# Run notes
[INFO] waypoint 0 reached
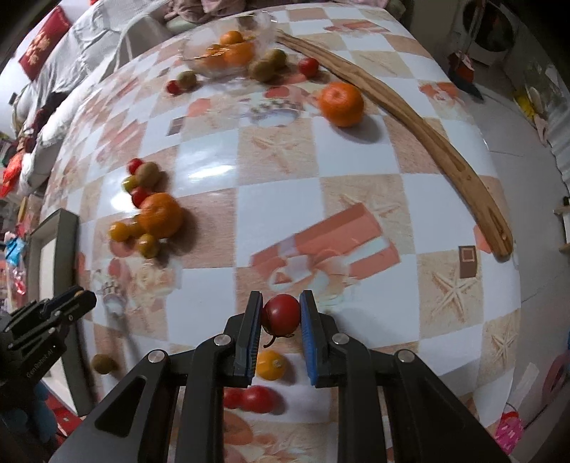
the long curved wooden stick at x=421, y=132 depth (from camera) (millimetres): 140
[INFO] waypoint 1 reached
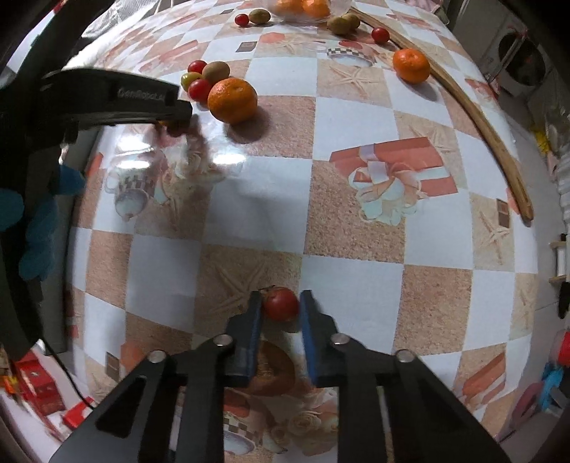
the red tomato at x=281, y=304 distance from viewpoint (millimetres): 116
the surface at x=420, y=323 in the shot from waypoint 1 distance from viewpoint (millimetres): 117
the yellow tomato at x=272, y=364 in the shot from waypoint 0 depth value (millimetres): 126
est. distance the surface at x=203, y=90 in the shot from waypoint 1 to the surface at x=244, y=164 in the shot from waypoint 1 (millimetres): 87
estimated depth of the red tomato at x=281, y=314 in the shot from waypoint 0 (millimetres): 112
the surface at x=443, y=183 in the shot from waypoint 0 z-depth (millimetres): 140
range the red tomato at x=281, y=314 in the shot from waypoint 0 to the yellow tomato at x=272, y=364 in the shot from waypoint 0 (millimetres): 43
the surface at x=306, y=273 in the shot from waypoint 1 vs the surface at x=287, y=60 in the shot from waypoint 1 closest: surface at x=306, y=273 in the shot from waypoint 1
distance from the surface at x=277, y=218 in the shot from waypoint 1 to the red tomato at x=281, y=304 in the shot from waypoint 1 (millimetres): 54
